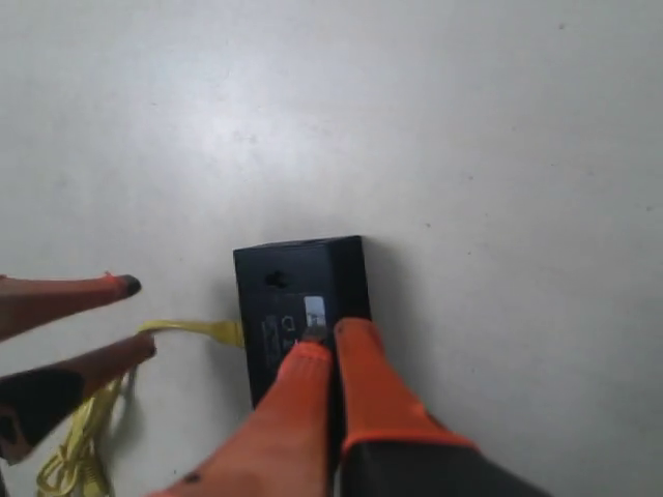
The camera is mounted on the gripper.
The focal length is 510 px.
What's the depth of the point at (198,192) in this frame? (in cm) Estimated at 25.9 centimeters.
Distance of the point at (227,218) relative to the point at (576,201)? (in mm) That's roughly 155 millimeters.
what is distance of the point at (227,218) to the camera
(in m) Roughly 0.249 meters.
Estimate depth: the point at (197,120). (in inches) I'd estimate 10.0 inches.
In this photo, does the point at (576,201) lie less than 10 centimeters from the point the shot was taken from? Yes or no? no
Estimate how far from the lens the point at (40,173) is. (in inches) Looks like 13.6 inches.
